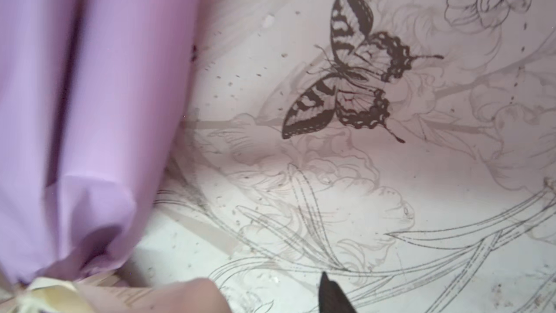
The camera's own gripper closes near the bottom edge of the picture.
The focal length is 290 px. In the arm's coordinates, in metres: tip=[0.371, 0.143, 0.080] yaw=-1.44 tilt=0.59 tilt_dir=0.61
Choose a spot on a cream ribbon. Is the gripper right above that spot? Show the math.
Cream ribbon: pixel (173, 301)
Where the gripper would land: (297, 231)
Offset right in the image ~ -0.020 m
Offset up in the image ~ 0.005 m, after correcting for the viewing angle (in raw pixels, the point is below the landing spot)
Image right, in the arm's axes = (cos(yaw), sin(yaw)) = (cos(-1.44), sin(-1.44)) = (0.130, -0.991)
Image up, in the arm's axes = (-sin(yaw), cos(yaw)) = (0.991, 0.130)
Move = offset right * image right + offset up * image up = -0.020 * (0.130, -0.991) + 0.005 * (0.991, 0.130) = (0.002, 0.020) m
New position = tip + move = (0.371, 0.143) + (0.002, 0.020) = (0.373, 0.163) m
Length of the move = sqrt(0.002**2 + 0.020**2) = 0.02010 m
Lined up (within 0.02 m)? 0.02010 >= 0.02, so no
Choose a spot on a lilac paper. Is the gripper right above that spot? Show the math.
Lilac paper: pixel (56, 222)
Where the gripper would land: (297, 231)
Offset right in the image ~ -0.100 m
Offset up in the image ~ 0.013 m
Image right, in the arm's axes = (cos(yaw), sin(yaw)) = (cos(-1.44), sin(-1.44)) = (0.130, -0.991)
Image up, in the arm's axes = (-sin(yaw), cos(yaw)) = (0.991, 0.130)
Move = offset right * image right + offset up * image up = -0.100 * (0.130, -0.991) + 0.013 * (0.991, 0.130) = (0.000, 0.101) m
New position = tip + move = (0.371, 0.143) + (0.000, 0.101) = (0.371, 0.244) m
Length of the move = sqrt(0.000**2 + 0.101**2) = 0.101 m
Lined up (within 0.02 m)? 0.101 >= 0.02, so no
